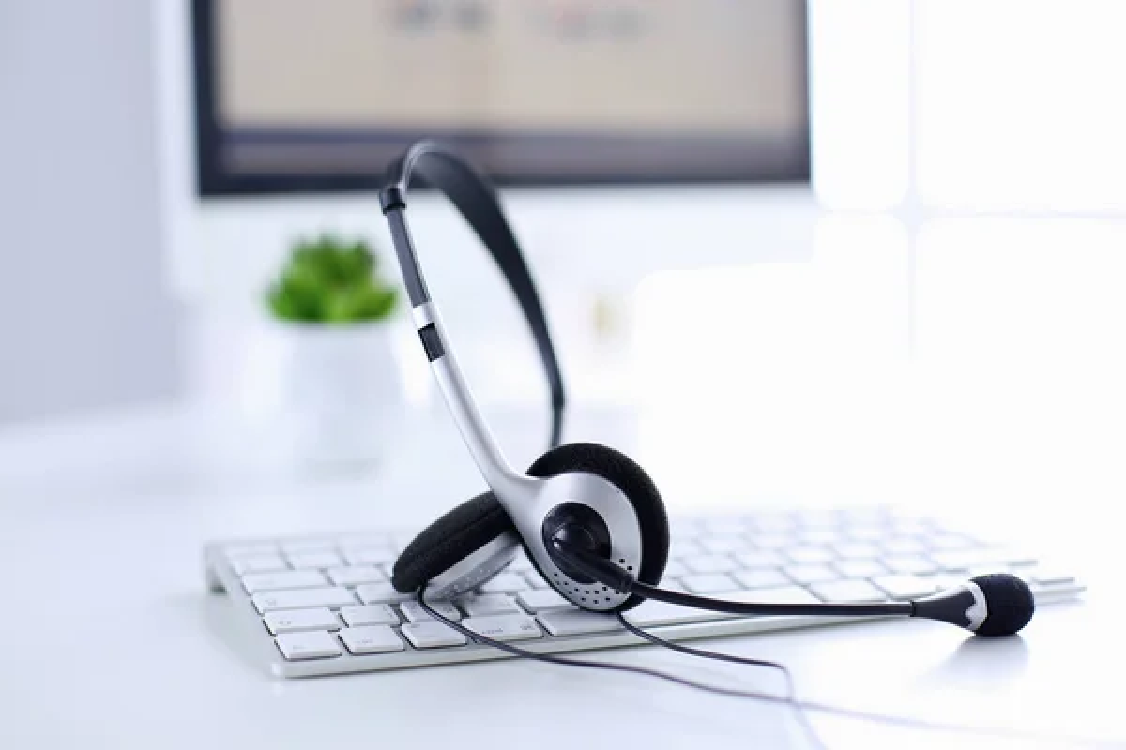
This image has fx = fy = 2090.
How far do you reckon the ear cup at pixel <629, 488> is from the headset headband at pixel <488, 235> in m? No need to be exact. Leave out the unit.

0.22

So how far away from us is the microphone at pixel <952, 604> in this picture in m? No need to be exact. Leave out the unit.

0.65

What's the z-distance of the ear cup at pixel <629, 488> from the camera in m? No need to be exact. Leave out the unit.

0.65

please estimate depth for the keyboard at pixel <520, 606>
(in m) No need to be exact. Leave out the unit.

0.68

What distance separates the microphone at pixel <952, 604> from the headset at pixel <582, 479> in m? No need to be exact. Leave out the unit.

0.12

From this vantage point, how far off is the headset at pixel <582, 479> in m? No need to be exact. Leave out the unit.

0.65

